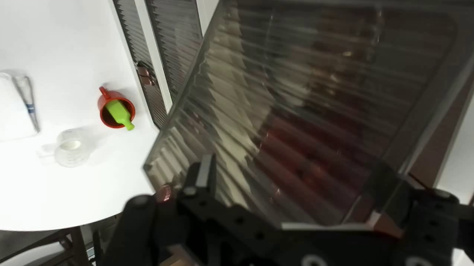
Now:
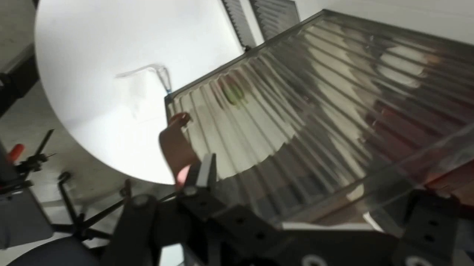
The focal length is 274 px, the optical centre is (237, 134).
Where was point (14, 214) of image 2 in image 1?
out of view
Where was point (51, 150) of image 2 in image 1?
out of view
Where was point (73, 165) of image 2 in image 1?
out of view
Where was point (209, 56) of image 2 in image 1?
[90, 73]
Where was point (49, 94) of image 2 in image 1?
out of view
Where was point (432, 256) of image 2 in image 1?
on the gripper
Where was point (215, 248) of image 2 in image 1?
on the gripper
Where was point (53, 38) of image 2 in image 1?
out of view
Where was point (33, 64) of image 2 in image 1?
out of view
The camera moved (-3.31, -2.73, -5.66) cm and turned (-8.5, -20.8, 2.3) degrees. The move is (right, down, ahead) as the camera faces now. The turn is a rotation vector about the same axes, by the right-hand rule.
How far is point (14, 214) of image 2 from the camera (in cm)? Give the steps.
Match in image 1: out of view, so can't triangulate
Estimated depth ≈ 72.8 cm
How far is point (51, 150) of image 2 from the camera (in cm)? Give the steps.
Match in image 1: out of view, so can't triangulate
Estimated depth ≈ 200.6 cm
